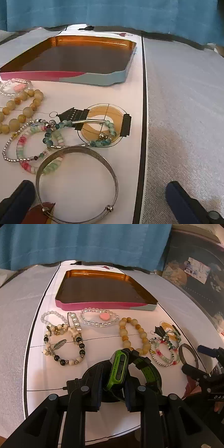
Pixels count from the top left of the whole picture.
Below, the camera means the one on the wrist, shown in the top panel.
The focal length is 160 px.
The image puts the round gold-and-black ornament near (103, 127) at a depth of 6.3 in.
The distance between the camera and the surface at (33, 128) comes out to 6.0 in.
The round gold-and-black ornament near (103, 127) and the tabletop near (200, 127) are 4.7 in apart.
